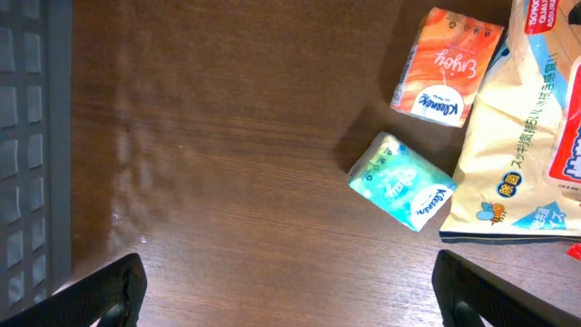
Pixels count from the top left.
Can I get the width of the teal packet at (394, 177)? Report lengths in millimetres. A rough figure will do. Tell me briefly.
About 53 mm.
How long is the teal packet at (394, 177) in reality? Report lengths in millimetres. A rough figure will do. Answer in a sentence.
I'd say 75 mm.
